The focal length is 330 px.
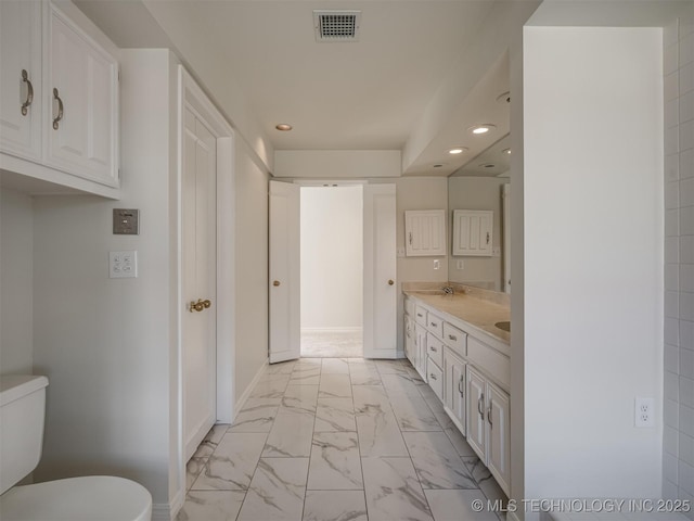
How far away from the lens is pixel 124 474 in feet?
4.87

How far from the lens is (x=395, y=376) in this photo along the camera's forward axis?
337cm

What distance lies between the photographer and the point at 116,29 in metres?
1.36

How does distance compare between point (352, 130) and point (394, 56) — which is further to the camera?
point (352, 130)

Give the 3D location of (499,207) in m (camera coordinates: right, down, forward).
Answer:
(1.22, -0.42, 2.65)

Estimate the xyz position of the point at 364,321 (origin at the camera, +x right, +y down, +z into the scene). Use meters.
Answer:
(0.21, 0.72, 3.89)

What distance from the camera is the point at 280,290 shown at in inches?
148

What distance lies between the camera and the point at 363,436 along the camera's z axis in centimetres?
223

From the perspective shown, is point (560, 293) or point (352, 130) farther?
point (352, 130)

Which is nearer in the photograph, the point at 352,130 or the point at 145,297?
the point at 145,297

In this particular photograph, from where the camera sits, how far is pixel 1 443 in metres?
1.10

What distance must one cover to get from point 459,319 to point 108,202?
1.99 meters

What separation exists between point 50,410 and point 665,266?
2.71 meters

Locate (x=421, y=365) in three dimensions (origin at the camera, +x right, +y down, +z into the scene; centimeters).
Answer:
(69, 97, 306)

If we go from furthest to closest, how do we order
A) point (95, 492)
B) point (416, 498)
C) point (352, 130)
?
point (352, 130), point (416, 498), point (95, 492)

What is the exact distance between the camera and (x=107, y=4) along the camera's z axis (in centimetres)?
123

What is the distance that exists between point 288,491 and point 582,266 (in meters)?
1.77

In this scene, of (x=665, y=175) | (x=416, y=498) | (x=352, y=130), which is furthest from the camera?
(x=352, y=130)

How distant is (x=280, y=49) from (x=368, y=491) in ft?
8.36

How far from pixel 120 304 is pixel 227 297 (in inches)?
35.6

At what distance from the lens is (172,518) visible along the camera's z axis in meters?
1.52

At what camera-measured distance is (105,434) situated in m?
1.48

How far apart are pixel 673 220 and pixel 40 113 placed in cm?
233
